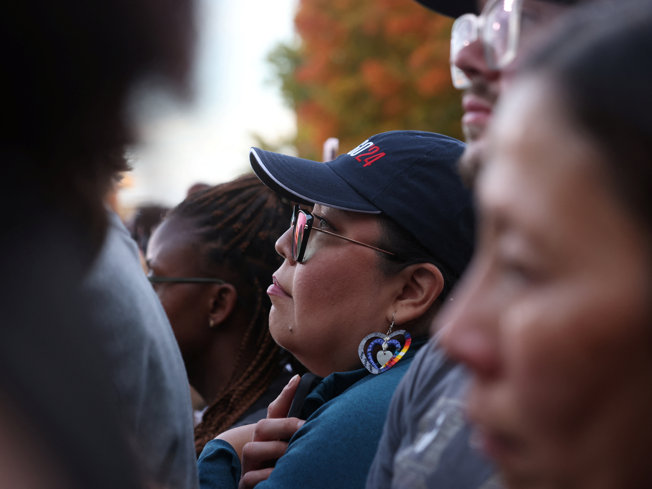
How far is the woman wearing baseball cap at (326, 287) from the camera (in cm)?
267.9
